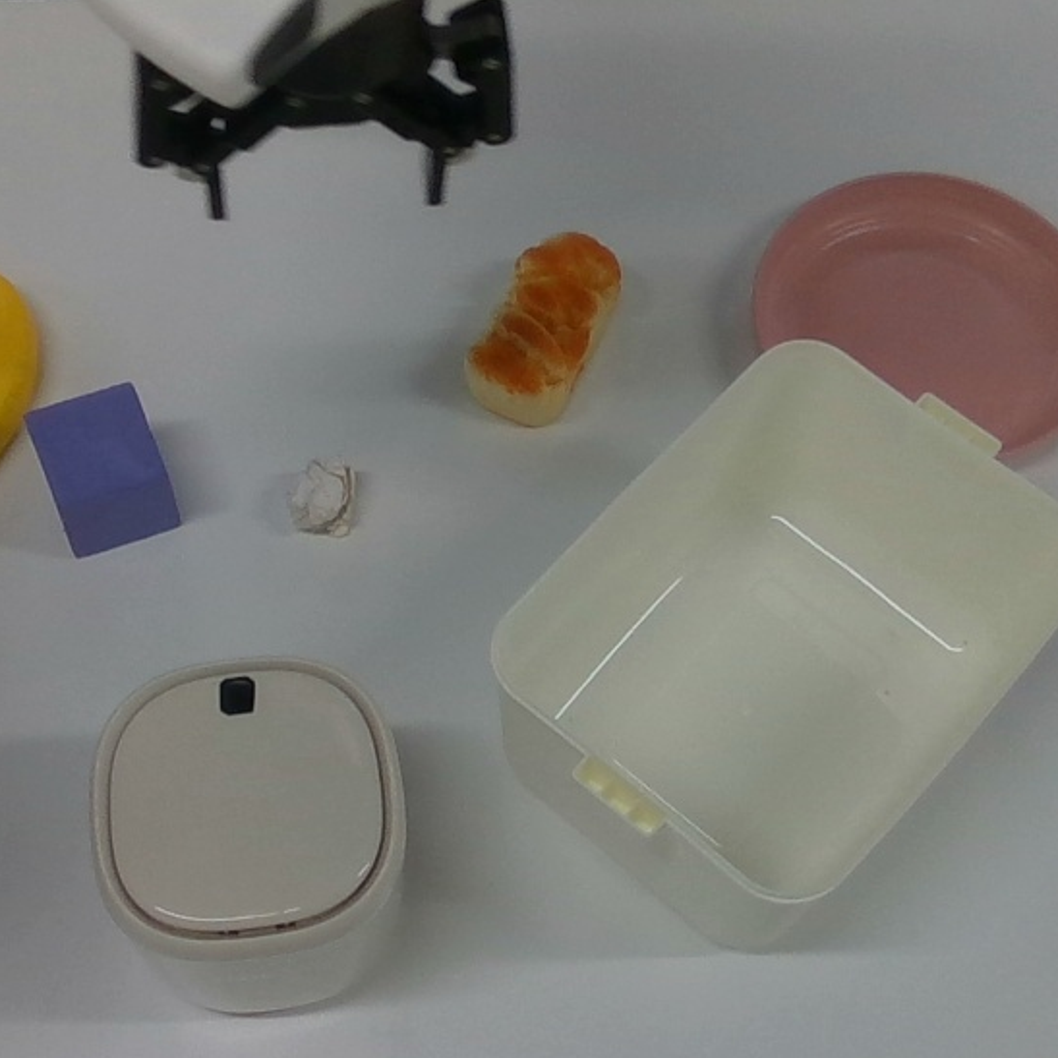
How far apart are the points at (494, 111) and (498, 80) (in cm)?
2.0
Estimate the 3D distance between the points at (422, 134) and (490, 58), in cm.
4.6
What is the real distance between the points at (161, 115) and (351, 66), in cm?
9.1
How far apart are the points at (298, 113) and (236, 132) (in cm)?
2.7
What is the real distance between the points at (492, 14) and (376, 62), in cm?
7.0
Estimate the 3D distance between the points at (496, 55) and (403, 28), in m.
0.056
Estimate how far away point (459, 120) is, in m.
0.700
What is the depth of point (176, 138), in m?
0.685
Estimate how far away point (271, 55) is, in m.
0.550
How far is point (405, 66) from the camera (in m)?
0.653
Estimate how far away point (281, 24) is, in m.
0.541
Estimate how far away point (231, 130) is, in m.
0.670
